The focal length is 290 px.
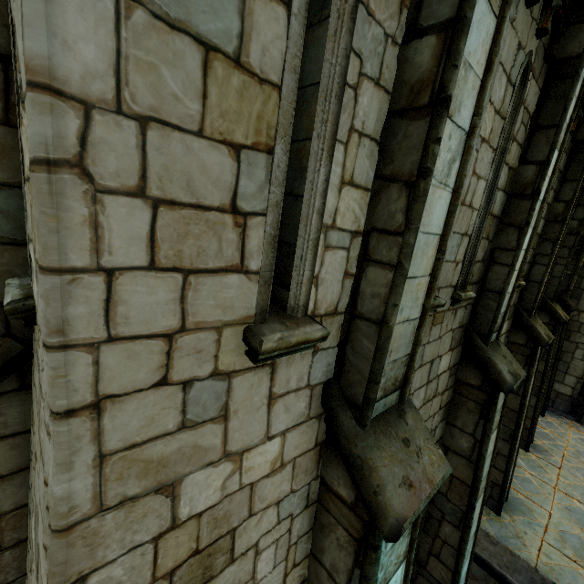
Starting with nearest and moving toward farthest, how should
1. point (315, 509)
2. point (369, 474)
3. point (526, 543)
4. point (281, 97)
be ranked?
point (281, 97)
point (369, 474)
point (315, 509)
point (526, 543)

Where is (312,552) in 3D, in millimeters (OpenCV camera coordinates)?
(170, 2163, 2424)

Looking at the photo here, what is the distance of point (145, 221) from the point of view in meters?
1.03

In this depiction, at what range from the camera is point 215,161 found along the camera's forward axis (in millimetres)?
1142

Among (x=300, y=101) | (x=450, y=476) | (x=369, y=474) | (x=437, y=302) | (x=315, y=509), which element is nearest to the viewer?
(x=300, y=101)

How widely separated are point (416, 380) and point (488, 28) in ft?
9.82

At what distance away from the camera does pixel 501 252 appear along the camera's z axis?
3.83 metres

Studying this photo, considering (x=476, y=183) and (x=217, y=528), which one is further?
(x=476, y=183)

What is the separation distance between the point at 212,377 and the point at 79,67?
4.05ft

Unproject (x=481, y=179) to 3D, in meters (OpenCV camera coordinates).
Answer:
(1.95, -1.16, 3.01)

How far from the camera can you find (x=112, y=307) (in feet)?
3.43

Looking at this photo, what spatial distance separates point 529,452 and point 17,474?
1233cm

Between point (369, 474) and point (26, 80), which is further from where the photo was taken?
point (369, 474)

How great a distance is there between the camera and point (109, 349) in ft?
3.52

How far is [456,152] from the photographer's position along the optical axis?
185cm

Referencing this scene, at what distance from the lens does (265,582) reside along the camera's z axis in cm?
210

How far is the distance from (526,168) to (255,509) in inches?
182

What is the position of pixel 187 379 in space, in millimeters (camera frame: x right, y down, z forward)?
(-476, 397, 1330)

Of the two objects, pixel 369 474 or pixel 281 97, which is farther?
pixel 369 474

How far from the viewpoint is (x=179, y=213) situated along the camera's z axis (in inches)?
43.5

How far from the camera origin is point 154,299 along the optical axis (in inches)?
44.7

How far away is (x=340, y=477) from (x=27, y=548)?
278 cm

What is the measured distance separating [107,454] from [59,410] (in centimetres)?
30
